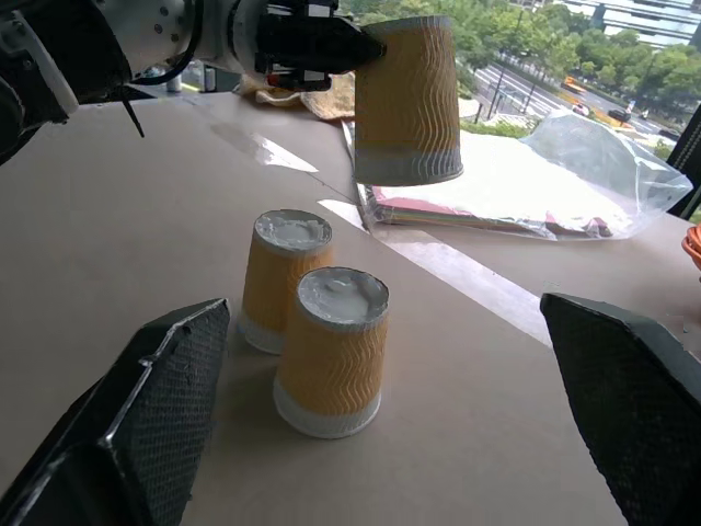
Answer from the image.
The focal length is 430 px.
What is the distance between the camera and the point at (452, 128)?
(1) 0.19 metres
(2) 0.29 metres
(3) 0.08 metres
(4) 0.12 metres
2
Less than 0.2 metres from the camera: is that where the point at (139, 359) is?
(1) No
(2) Yes
2
Tell me the distance from the viewpoint to the point at (634, 403).
(1) 0.15 metres
(2) 0.07 metres
(3) 0.21 metres
(4) 0.10 metres
2
Is the point at (669, 318) set back farther from the camera than the point at (631, 199)?
(1) No
(2) Yes
1
Which is nearer to the camera, would you say: the point at (558, 130) or the point at (495, 259)?
(1) the point at (558, 130)
(2) the point at (495, 259)
2
